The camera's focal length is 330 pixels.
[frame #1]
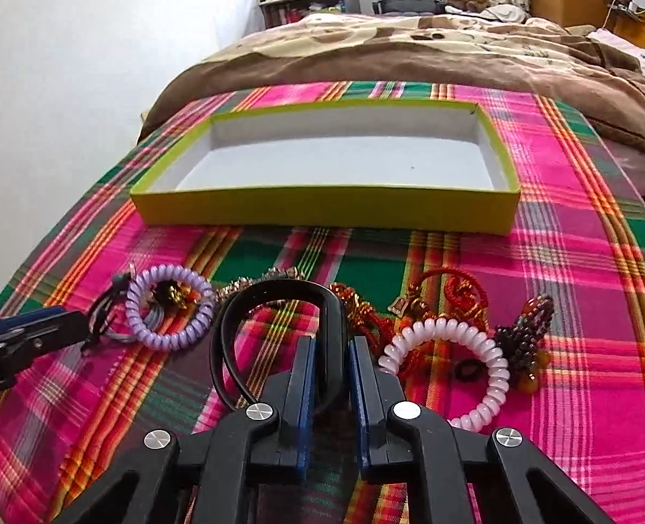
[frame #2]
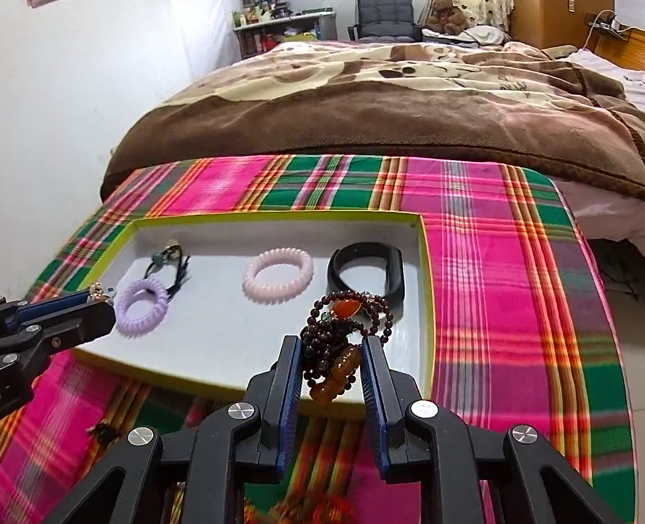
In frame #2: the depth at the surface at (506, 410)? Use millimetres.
156 millimetres.
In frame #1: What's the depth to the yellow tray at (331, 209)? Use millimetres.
200 millimetres.
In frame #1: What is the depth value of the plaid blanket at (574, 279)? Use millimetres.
153 millimetres.
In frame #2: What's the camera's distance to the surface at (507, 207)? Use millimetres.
288 millimetres.
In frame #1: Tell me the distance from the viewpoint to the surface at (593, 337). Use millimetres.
127 millimetres.
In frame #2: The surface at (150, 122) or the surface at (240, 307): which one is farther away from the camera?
The surface at (150, 122).
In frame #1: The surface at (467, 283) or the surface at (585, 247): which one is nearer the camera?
The surface at (467, 283).
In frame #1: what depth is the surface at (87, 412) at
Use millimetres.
139 millimetres.
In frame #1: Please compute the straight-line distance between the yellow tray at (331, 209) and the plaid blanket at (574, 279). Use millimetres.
155 millimetres.
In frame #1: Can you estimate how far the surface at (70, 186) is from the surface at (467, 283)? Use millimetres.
1579 millimetres.
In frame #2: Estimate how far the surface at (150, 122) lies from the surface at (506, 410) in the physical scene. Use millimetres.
990 millimetres.
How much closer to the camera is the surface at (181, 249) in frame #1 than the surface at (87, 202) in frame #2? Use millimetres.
1076 millimetres.
